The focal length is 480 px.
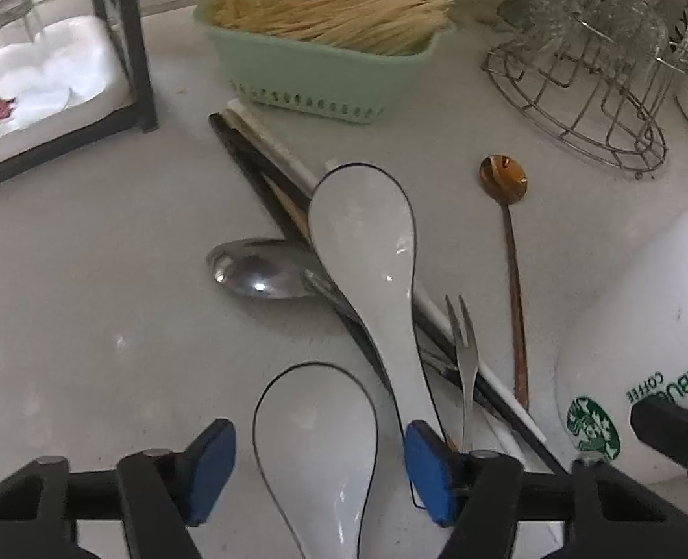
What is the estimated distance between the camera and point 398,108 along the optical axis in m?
0.306

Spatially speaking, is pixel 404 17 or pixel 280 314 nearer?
pixel 280 314

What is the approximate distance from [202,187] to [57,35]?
221 millimetres

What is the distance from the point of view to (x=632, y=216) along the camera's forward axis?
28.7cm

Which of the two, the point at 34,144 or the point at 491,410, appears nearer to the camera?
the point at 491,410

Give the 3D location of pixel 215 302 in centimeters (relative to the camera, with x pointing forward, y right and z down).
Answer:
(21.0, -5.6, 1.0)

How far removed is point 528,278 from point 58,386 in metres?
0.229

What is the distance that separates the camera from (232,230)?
233 millimetres

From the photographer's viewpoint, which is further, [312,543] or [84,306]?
[84,306]

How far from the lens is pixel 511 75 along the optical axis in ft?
1.129

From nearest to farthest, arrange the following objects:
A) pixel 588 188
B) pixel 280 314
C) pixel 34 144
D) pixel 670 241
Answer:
pixel 670 241
pixel 280 314
pixel 34 144
pixel 588 188

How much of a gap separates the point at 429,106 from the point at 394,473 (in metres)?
0.238

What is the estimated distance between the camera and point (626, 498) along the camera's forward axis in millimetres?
76

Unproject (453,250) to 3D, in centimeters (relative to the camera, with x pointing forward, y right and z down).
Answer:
(24.4, 5.5, -1.5)

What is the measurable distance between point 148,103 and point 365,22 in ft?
0.433

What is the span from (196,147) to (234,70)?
0.163 ft

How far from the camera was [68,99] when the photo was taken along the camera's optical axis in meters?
0.264

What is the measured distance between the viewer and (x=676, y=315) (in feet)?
0.417

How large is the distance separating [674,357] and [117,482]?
15.9cm

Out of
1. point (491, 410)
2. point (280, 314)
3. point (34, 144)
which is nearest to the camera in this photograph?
point (491, 410)

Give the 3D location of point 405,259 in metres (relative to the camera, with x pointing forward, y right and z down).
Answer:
(0.199, 0.025, -0.008)

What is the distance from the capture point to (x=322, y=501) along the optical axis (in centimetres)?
15.8

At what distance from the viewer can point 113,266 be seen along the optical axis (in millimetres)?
213
